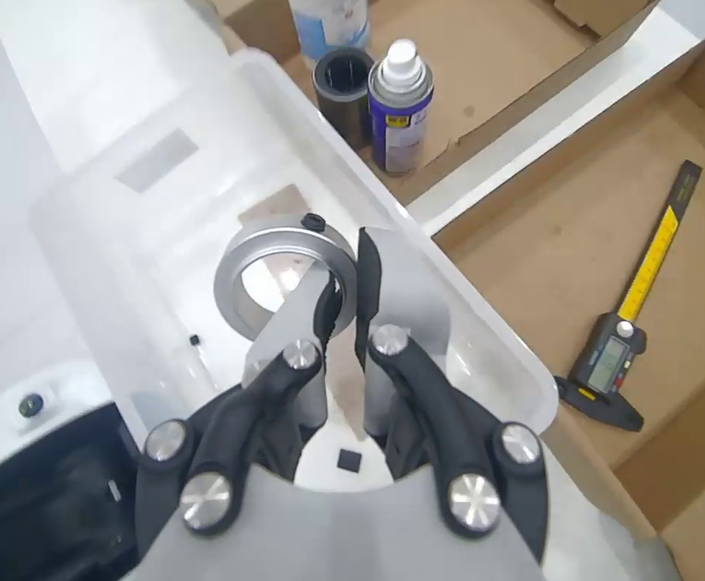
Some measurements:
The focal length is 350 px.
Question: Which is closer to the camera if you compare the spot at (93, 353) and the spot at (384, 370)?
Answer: the spot at (384, 370)

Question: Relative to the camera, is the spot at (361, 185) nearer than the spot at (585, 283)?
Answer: yes

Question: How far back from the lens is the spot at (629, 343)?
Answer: 25.6 centimetres

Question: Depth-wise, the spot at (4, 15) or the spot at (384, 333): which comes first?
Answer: the spot at (384, 333)

